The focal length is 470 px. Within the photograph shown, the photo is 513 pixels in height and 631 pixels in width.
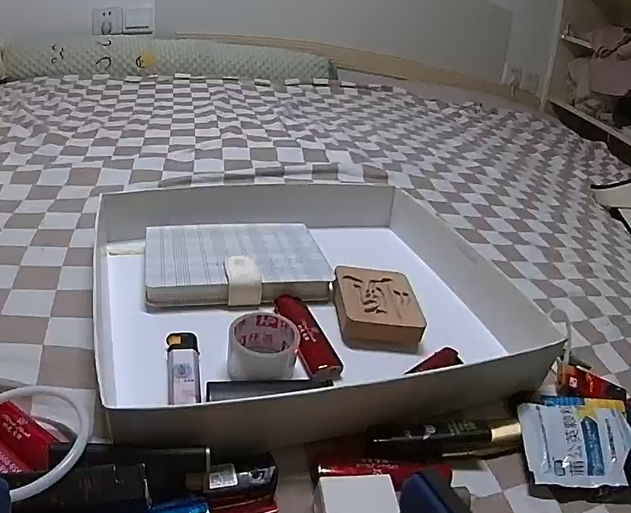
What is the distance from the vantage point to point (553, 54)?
5.016 feet

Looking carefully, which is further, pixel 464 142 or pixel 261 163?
pixel 464 142

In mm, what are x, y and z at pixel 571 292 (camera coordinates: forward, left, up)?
(493, -305, -27)

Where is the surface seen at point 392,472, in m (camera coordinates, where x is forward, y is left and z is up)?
(0.232, -0.046, -0.113)

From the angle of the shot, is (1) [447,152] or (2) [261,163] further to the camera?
(1) [447,152]

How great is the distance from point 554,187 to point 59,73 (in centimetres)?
116.7

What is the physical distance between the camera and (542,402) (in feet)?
0.996

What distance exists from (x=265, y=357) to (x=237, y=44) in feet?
3.834

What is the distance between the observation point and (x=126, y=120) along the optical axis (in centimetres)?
75.3

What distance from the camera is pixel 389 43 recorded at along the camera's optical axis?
1.385 meters

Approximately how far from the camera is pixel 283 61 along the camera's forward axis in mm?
1226

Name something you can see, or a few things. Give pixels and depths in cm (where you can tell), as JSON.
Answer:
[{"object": "notebook", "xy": [229, 264], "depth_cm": 35.9}, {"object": "tape roll", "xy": [264, 344], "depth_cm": 29.5}, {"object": "white ring", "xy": [20, 443]}, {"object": "white block", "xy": [357, 508], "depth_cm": 20.0}, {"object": "shallow white tray", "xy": [328, 401], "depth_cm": 22.9}]

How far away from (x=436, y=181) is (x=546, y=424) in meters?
0.490

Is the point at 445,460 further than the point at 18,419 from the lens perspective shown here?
Yes

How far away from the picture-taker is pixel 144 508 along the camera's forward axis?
17.2cm

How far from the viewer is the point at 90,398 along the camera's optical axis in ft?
0.794

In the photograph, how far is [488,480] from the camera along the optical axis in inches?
9.78

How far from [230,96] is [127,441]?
35.07 inches
